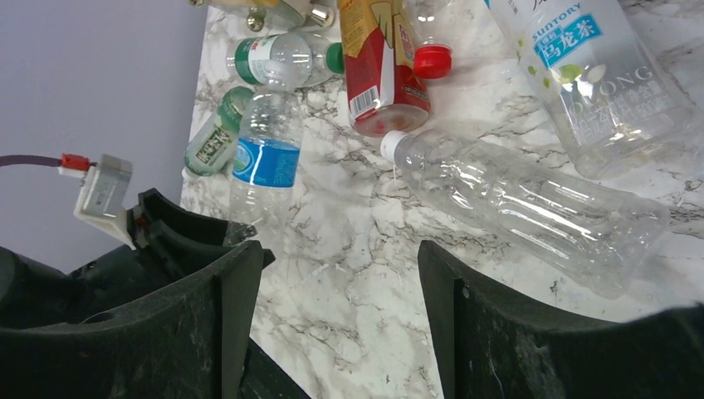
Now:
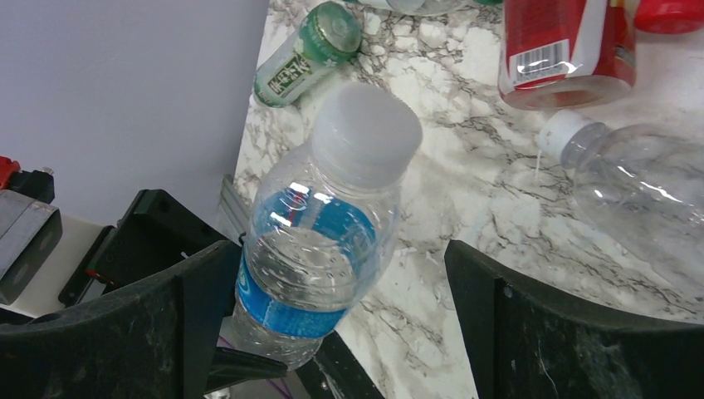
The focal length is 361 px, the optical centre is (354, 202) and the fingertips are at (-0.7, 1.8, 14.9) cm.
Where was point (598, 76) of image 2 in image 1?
[400, 105]
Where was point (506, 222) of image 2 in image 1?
[383, 222]
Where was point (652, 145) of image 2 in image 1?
[450, 146]
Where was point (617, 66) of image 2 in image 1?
[408, 98]
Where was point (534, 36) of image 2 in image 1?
[359, 86]
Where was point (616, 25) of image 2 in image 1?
[402, 75]
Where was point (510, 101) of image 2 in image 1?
[362, 131]
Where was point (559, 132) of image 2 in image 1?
[390, 144]
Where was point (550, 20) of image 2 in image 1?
[365, 75]
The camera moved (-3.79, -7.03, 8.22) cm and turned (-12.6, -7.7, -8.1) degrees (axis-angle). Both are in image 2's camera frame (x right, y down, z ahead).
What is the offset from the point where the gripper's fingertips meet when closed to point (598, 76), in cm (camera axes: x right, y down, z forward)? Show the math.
In image 1: (400, 105)
Lens distortion: small
Without the rotation = (400, 105) rotated by (12.6, 7.7, 8.1) degrees = (478, 21)
Disparity in x = 478 - 598 = -120 px
Pixels from centre = 478 - 354 = 124 px
Depth = (focal length · move right - pixels from centre · move ahead) / disparity = (361 · (-3.79) - 124 · 8.22) / (-120) = (-1368.19 - 1019.28) / (-120) = -2387.47 / (-120) = 19.9 cm
Right of the camera ≈ 13.6 cm
Down from the camera ≈ -7.0 cm
Offset = (right, down, depth) - fingertips = (13.6, -7.0, 19.9) - (-0.7, 1.8, 14.9) = (14.3, -8.8, 5.0) cm
If I closed now, would that point be between the fingertips? no
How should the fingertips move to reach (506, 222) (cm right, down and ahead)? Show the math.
In image 1: (383, 222)
Lens distortion: small
Without the rotation = (383, 222) rotated by (12.6, 7.7, 8.1) degrees = (436, 149)
Disparity in y = 149 - 222 = -73 px
Pixels from centre = 149 - 202 = -53 px
Depth = (focal length · move down - pixels from centre · move ahead) / disparity = (361 · (-7.03) - (-53) · 8.22) / (-73) = (-2537.83 - (-435.66)) / (-73) = -2102.17 / (-73) = 28.8 cm
Right of the camera = (x - centre x) · depth / focal length = (506 - 354) · 28.8 / 361 = 12.1 cm
Down from the camera = (y - centre y) · depth / focal length = (222 - 202) · 28.8 / 361 = 1.6 cm
Offset = (right, down, depth) - fingertips = (12.1, 1.6, 28.8) - (-0.7, 1.8, 14.9) = (12.8, -0.2, 13.9) cm
If I closed now, would that point be between the fingertips? no
